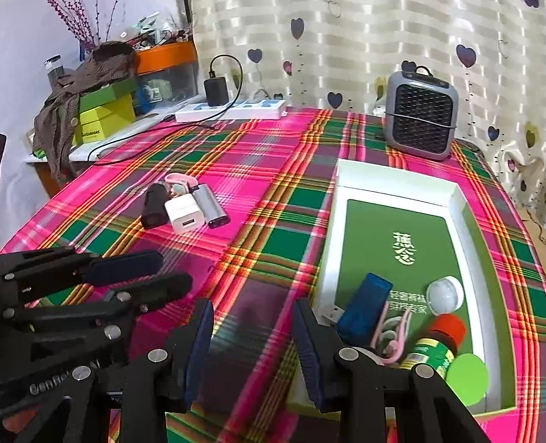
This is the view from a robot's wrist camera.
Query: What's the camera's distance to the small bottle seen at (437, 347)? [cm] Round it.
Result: 11 cm.
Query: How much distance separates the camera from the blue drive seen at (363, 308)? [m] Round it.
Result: 0.16 m.
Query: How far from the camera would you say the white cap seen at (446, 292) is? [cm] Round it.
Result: 15 cm.
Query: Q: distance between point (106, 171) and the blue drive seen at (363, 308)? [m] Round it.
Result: 0.46 m.
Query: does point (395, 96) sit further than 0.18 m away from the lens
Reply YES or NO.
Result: YES.
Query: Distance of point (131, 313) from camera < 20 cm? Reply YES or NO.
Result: YES.
